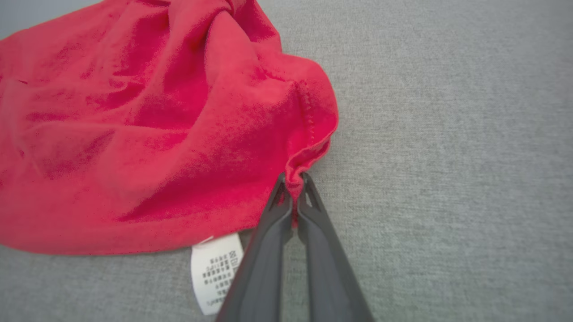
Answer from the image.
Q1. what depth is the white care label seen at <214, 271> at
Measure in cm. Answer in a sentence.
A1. The z-distance from the camera to the white care label seen at <214, 271> is 9.5 centimeters.

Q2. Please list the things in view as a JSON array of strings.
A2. ["red fabric", "white label", "gripper fingers", "grey surface"]

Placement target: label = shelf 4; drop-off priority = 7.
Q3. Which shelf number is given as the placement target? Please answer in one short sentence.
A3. The placement target is shelf 4.

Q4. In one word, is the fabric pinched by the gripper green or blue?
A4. Red.

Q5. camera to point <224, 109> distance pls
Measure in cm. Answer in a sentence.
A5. Point <224, 109> appears at a camera distance of 10.1 centimeters.

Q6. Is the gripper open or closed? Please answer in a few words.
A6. Closed, pinching some fabric.

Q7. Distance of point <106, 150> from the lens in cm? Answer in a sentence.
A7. The distance from the camera to point <106, 150> is 12.6 centimeters.

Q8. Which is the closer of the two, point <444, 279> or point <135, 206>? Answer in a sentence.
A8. Of point <444, 279> and point <135, 206>, nearest the camera position is point <444, 279>.

